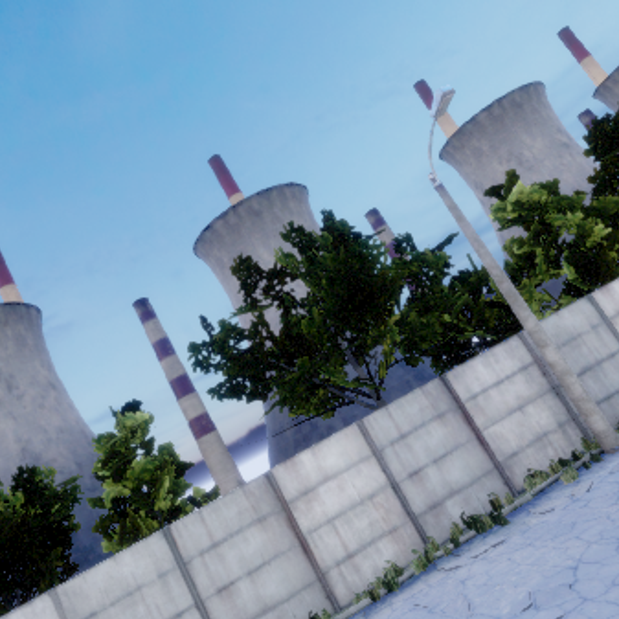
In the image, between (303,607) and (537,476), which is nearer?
(303,607)

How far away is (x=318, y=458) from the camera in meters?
15.7

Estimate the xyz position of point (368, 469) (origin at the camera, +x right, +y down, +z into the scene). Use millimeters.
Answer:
(1464, 4282, 15964)

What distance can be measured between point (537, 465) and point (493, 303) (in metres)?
7.27

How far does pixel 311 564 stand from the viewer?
581 inches

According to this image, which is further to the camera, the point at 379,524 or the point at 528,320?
the point at 528,320

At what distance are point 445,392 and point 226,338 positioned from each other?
24.2 ft

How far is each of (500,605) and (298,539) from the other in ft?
18.1

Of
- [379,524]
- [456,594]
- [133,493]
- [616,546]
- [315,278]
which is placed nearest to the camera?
[616,546]

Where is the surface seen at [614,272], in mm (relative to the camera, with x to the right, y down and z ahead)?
(10433, -1248, 21978)

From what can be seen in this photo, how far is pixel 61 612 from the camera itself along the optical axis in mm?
12966

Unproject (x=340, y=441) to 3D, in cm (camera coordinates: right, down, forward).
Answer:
(74, 358, 1601)

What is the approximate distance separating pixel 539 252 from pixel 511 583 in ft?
44.8

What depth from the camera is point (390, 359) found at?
60.9 feet

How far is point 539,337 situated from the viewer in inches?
667

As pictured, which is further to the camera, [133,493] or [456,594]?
[133,493]

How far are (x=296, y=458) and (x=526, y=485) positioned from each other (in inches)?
248

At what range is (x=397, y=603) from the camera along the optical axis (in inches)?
522

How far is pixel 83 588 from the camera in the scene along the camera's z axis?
1316cm

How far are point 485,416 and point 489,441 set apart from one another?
2.33 ft

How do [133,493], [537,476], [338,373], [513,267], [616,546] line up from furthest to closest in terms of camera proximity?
[513,267], [338,373], [133,493], [537,476], [616,546]

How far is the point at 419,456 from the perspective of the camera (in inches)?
648

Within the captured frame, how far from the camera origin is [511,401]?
17.7m
